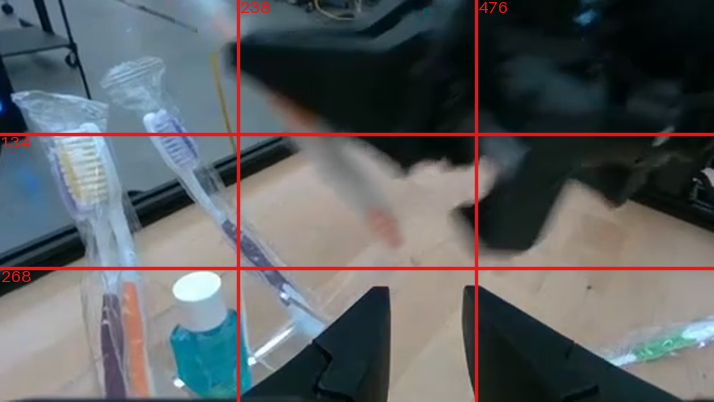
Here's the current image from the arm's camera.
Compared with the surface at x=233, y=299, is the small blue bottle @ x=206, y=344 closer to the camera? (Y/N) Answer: Y.
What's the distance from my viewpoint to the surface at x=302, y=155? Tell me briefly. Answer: The scene depth at the surface at x=302, y=155 is 53 cm.
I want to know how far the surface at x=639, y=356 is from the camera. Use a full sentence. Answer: The camera sees the surface at x=639, y=356 at a depth of 32 cm.
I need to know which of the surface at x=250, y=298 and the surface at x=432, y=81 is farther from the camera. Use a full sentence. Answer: Comparing the surface at x=250, y=298 with the surface at x=432, y=81, the object at greater depth is the surface at x=250, y=298.
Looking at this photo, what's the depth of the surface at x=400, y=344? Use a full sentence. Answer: The distance from the camera to the surface at x=400, y=344 is 32 cm.
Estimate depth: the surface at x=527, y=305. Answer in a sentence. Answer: The camera's distance to the surface at x=527, y=305 comes out to 36 cm.
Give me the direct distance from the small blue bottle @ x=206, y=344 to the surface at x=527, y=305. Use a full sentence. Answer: A string stretched from the small blue bottle @ x=206, y=344 to the surface at x=527, y=305 would measure 25 cm.
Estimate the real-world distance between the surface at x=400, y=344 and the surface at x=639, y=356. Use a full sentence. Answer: Measured point to point, the surface at x=400, y=344 and the surface at x=639, y=356 are 18 cm apart.
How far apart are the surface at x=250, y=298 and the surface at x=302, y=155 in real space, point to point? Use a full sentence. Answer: The actual distance between the surface at x=250, y=298 and the surface at x=302, y=155 is close to 22 cm.
